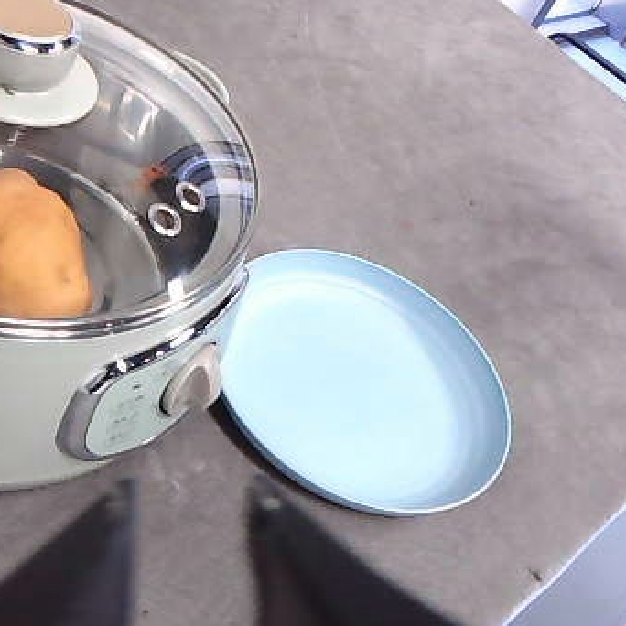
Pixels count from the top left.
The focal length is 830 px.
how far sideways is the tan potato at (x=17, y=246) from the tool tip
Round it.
8 cm to the left.
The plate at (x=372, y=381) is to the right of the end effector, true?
Yes.
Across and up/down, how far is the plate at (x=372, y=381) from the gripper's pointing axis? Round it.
12 cm to the right, then 14 cm down.
